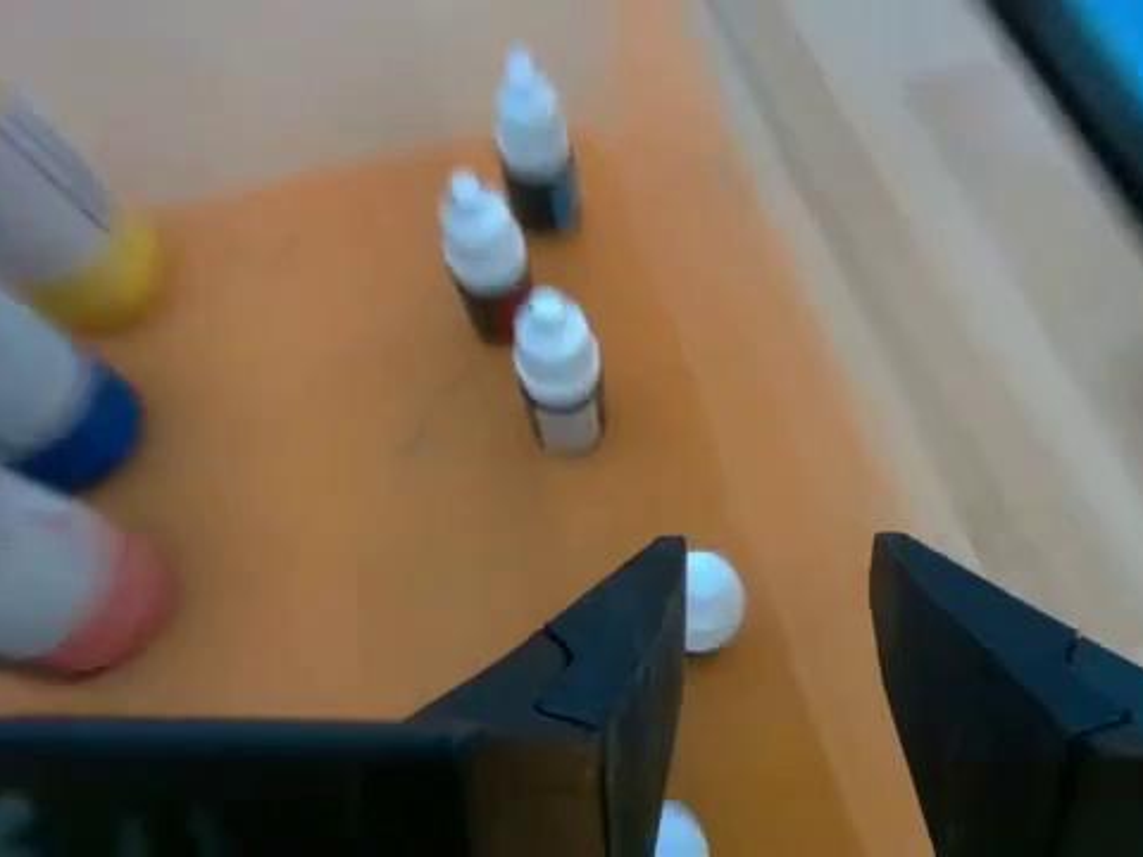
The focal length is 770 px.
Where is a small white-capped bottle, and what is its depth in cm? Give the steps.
Location: (482, 236)
Edge pixels: (451, 268), (522, 240)
Size in the image = √((522 - 451)² + (268 - 240)²) = 76 px
Actual size ≈ 1.7 cm
Depth = focal length × actual size / size in the image = 770 × 1.7 / 76 = 17.2 cm
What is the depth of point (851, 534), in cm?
18.4
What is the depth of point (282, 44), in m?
0.238
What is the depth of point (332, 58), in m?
0.237
